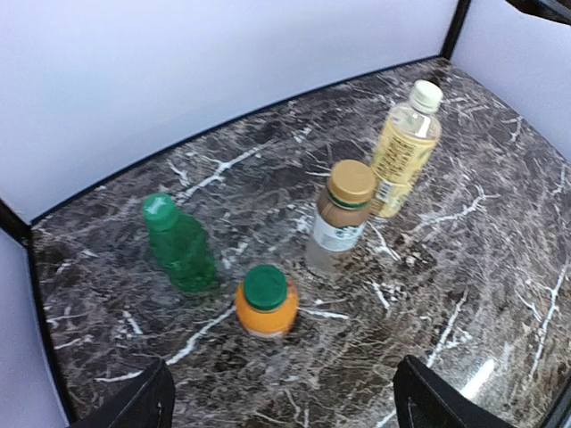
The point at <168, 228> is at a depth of ten inches.
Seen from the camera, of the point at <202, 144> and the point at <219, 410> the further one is the point at <202, 144>.
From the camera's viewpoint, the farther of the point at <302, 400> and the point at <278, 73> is the point at <278, 73>.
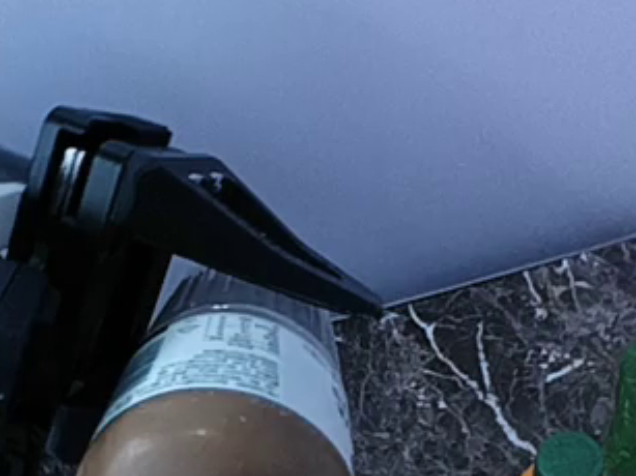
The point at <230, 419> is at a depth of four inches.
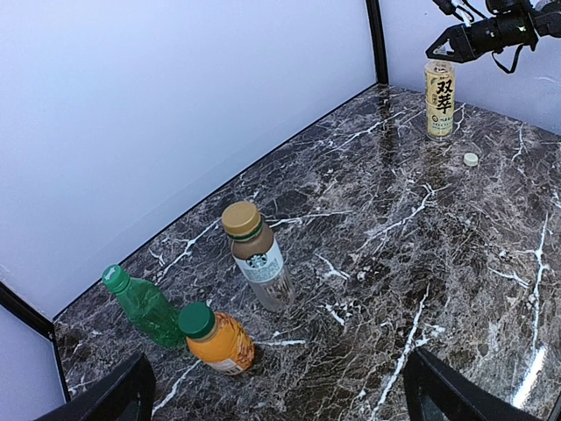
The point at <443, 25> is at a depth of twenty-five inches.
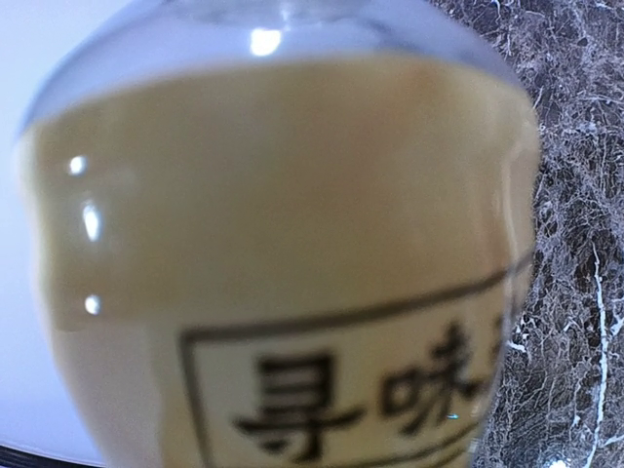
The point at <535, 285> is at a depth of twelve inches.
